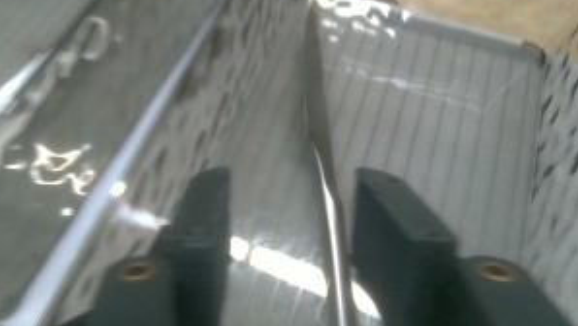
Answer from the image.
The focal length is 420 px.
Distance of the table knife seen at <326, 181> from camera < 9.6 cm? Answer yes or no.
Answer: no
Tell me the distance between the camera and the spot at pixel <514, 72>. (in centimeters)
Answer: 24.8 cm
What depth does the camera see the spot at pixel <557, 97> at (centimeters)?
Answer: 22.5 cm
Looking at this photo, what's the depth of the spot at pixel <511, 37> (centimeters)?
Answer: 25.4 cm
When you look at this picture and think about how far things are from the camera, which would you say is nearer, the spot at pixel <293, 59> or the spot at pixel <266, 262>?
Answer: the spot at pixel <266, 262>
Which of the spot at pixel <470, 12> or the spot at pixel <544, 255> is the shorter distance from the camera?
Answer: the spot at pixel <544, 255>
